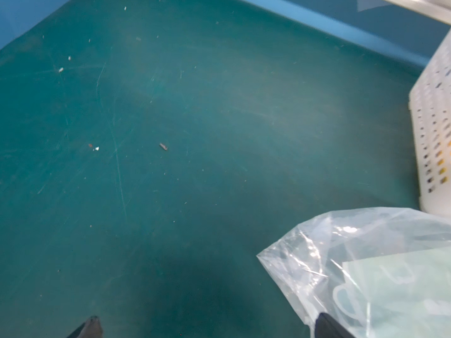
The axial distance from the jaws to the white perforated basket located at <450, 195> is 9.4 centimetres.
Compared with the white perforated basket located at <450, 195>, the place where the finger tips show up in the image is lower.
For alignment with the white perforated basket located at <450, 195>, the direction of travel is right.
